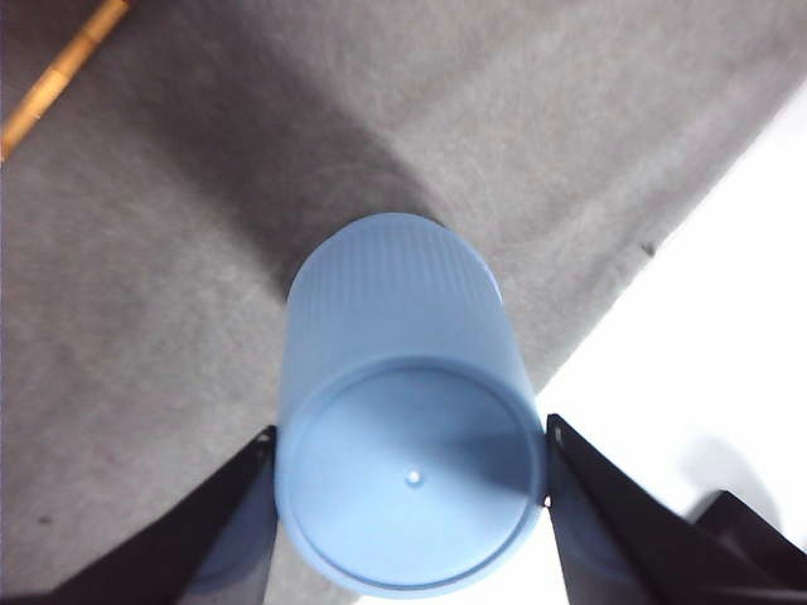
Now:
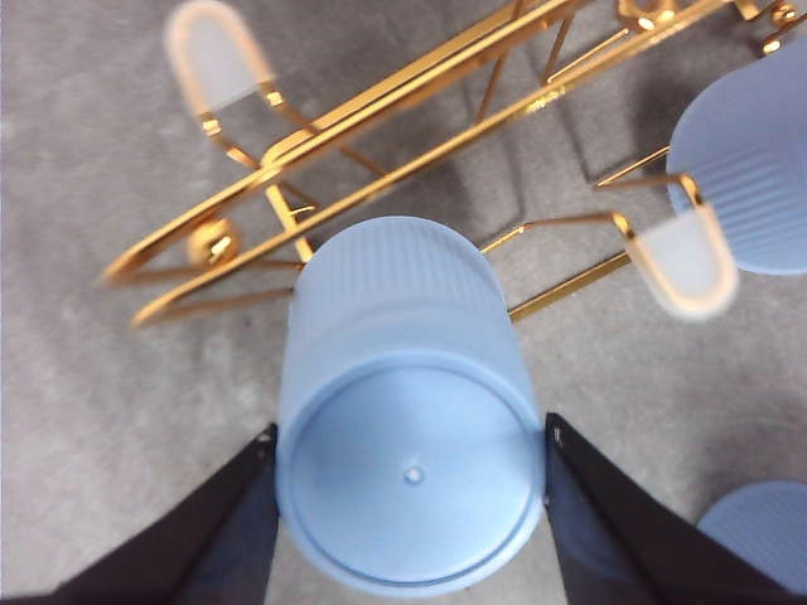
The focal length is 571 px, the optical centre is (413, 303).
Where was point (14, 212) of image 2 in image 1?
out of view
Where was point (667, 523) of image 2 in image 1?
on the gripper
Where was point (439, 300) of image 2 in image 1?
moved
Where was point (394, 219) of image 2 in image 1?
moved
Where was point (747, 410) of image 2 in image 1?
[303, 167]
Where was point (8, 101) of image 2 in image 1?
out of view
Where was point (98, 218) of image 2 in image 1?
out of view
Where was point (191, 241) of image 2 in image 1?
moved
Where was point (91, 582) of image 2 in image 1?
on the gripper
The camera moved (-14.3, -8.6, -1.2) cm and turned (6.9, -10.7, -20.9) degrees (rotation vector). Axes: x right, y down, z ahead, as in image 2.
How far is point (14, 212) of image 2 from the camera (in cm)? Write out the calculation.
Same point in image 1: out of view, so can't triangulate
Depth ≈ 29.5 cm
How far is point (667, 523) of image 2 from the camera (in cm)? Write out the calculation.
Same point in image 1: it moves with the camera, so can't triangulate
Depth ≈ 8.2 cm
